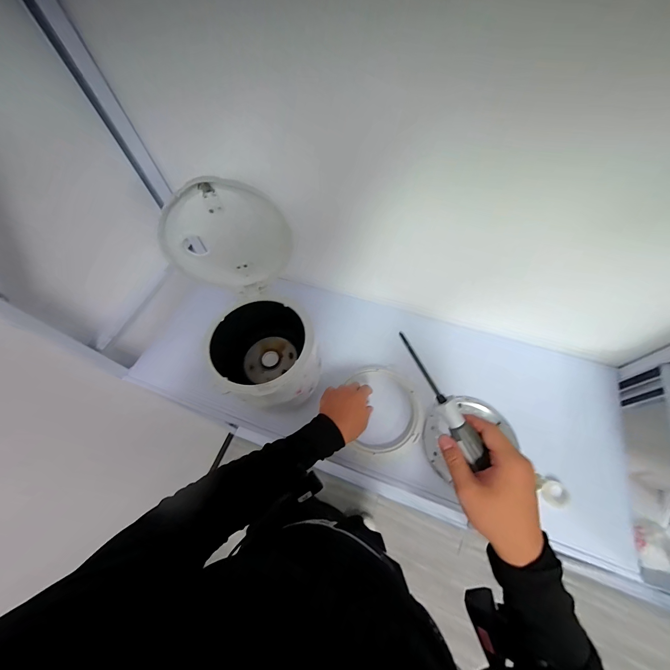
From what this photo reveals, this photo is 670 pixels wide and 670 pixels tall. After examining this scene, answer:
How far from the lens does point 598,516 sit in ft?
1.814

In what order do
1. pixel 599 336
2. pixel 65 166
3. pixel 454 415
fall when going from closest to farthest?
pixel 454 415, pixel 65 166, pixel 599 336

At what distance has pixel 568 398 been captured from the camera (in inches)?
25.20

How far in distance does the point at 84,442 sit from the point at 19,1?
61.0 centimetres

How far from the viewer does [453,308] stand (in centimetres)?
78.4

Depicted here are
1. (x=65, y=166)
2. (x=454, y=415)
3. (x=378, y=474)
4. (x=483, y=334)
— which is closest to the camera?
(x=454, y=415)

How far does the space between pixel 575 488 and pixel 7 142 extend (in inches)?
46.59

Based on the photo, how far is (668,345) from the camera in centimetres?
54.5

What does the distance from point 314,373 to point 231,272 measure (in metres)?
0.251

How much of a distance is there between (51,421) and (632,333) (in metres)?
0.976

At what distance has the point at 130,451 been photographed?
466 millimetres

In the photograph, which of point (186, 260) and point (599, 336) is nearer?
point (186, 260)

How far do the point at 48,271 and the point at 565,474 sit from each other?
1171mm

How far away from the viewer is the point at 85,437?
0.382 meters

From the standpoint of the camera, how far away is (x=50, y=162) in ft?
1.708

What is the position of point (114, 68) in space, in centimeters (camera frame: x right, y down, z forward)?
(-38.0, -45.8, 48.4)

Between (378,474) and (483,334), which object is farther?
(378,474)

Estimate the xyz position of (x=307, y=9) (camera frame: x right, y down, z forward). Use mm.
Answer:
(-68, -807, 698)

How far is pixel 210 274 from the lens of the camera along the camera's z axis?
0.528 metres

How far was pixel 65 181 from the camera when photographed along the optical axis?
560 millimetres

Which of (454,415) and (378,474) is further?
(378,474)

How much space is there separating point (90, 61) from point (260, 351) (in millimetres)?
548

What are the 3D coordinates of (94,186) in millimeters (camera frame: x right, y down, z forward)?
(-544, -335, 638)
